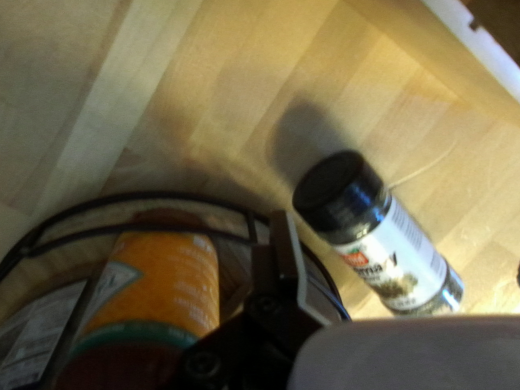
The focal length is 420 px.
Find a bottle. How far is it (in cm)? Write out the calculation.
Position in the image: (344, 202)
Edge pixels: (352, 267), (410, 217)
Span in pixels = √((410 − 352)² + (267 − 217)²) = 77 px
Actual span ≈ 4.0 cm
Distance from the camera = focal length × actual span ÷ span in pixels = 420 × 4.0 ÷ 77 = 21.8 cm
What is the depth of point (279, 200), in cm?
25.1
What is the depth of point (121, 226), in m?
0.196
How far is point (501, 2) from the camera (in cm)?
20.1
